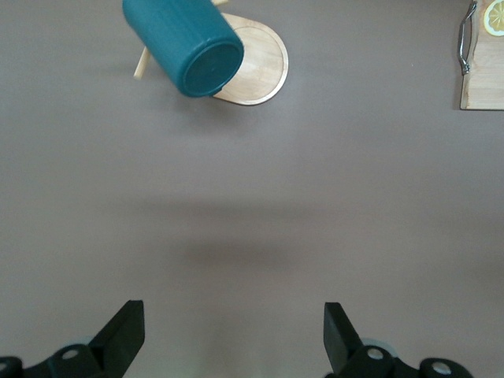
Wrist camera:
### Gripper vs the rack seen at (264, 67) in the camera picture: move up or move down to point straight at it?
Up.

### how far till the fingertips are even with the rack
About 14.9 inches.

### How far should the hand move laterally to line up with the cup?
Left by 1.8 inches.

### side-to-side offset of the rack from fingertips
Right by 1.0 inches.

### In the approach direction, what's the distance between the fingertips and the cup?
About 4.4 inches.

